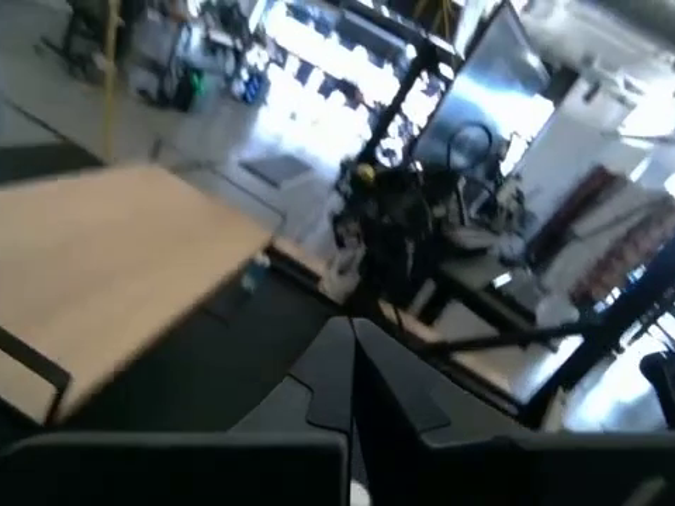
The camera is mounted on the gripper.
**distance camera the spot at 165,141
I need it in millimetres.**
3314 millimetres.

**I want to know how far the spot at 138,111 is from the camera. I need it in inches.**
138.6 inches.

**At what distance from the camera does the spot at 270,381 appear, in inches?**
22.0 inches.

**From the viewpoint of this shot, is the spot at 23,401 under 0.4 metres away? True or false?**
True.

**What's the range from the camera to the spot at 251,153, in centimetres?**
400.8 centimetres.

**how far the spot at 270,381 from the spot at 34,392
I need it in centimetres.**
35.0 centimetres.

